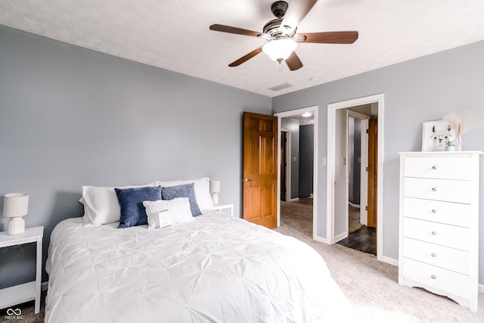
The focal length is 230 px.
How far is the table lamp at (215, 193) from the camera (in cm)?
332.8
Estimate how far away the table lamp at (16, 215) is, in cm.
194.8
